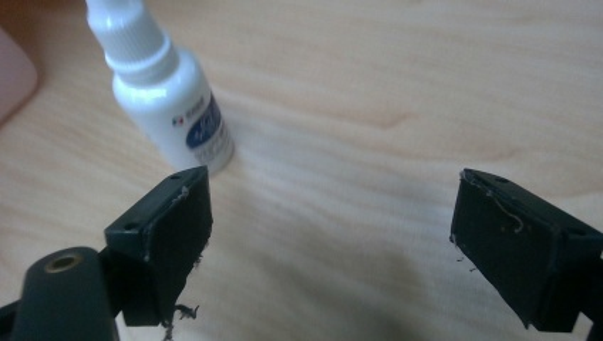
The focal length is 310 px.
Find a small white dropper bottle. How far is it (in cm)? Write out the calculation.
Location: (167, 88)
Endpoints: (124, 110), (191, 53)
Apparent size = sqrt((191 - 124)**2 + (110 - 53)**2) = 88 px
Physical size ~ 2.9 cm
Distance from the camera = focal length * physical size / apparent size = 310 * 2.9 / 88 = 10.2 cm
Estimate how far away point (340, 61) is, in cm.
17.4
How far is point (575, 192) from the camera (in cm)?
13.2
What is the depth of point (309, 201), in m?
0.134
